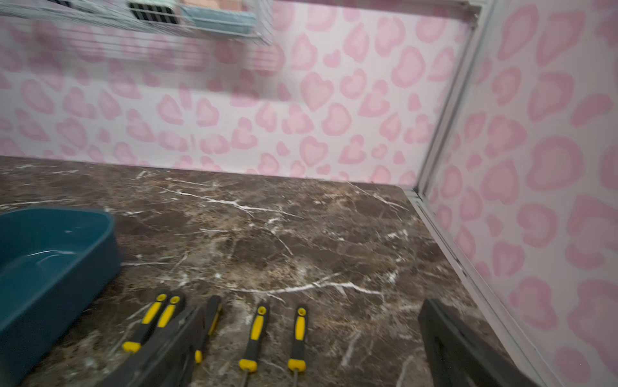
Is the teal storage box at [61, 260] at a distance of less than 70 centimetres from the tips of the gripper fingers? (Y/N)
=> Y
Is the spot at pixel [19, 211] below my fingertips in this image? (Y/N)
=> N
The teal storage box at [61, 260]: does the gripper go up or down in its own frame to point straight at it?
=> down
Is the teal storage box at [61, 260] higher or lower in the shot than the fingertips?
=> higher
